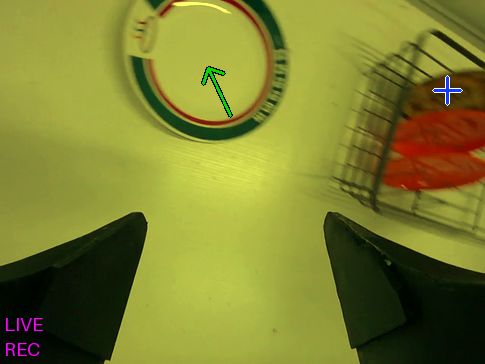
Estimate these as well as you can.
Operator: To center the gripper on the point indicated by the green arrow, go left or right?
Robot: left
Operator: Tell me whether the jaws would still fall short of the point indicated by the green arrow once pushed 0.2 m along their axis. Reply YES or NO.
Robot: YES.
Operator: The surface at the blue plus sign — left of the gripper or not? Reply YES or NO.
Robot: NO.
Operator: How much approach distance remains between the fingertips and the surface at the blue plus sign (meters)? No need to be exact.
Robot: 0.29
